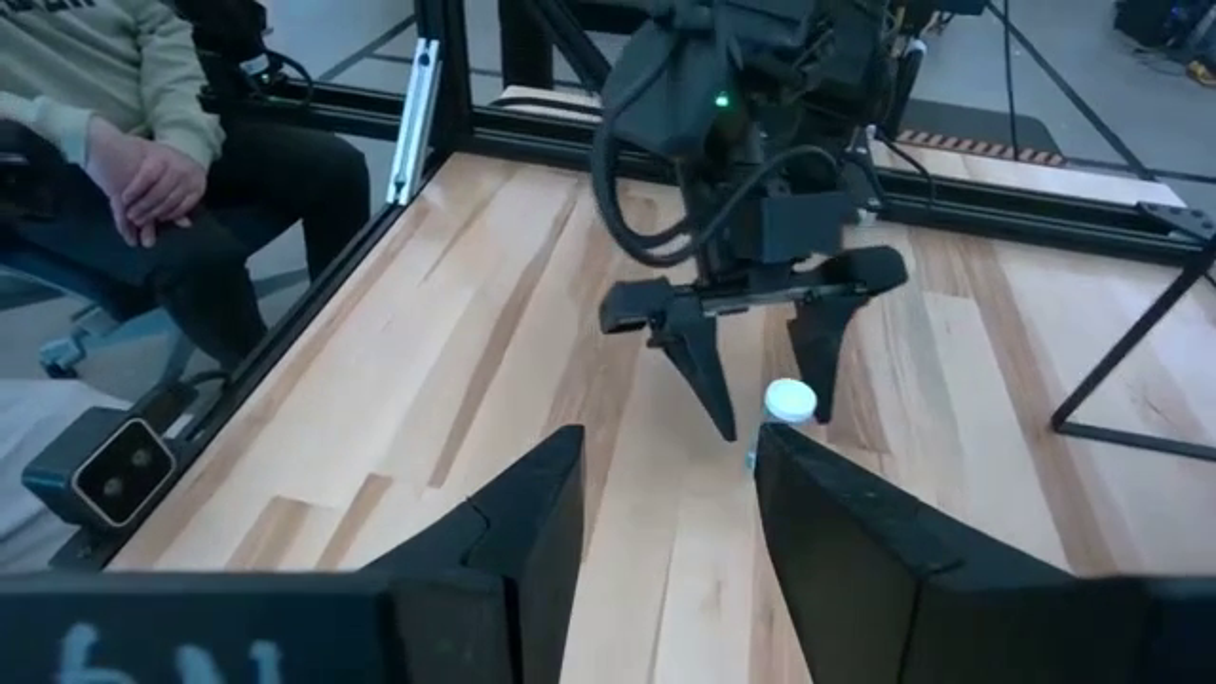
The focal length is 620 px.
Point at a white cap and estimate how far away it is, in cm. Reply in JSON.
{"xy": [791, 399], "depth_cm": 33.5}
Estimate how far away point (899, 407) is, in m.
0.419
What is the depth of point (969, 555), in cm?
6.1
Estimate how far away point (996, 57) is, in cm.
342.2
